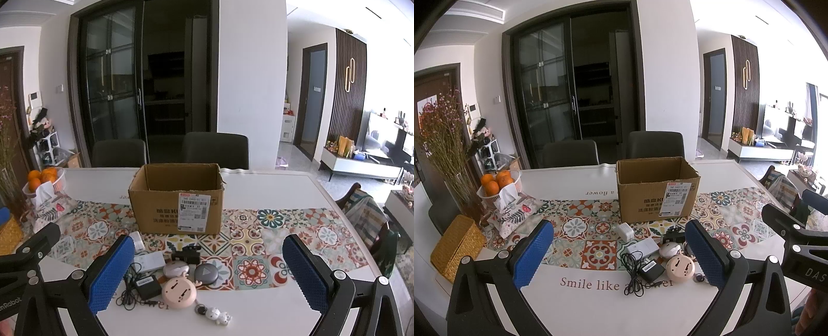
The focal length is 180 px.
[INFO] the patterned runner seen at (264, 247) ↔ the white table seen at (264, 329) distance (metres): 0.234
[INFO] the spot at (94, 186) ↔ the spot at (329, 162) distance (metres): 2.763
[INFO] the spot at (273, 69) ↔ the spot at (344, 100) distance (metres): 1.669
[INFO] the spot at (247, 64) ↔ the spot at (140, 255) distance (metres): 1.545
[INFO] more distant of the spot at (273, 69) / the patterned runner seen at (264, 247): spot at (273, 69)
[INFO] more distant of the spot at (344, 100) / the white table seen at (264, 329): spot at (344, 100)
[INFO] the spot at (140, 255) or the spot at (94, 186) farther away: spot at (94, 186)
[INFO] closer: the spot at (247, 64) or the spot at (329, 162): spot at (247, 64)
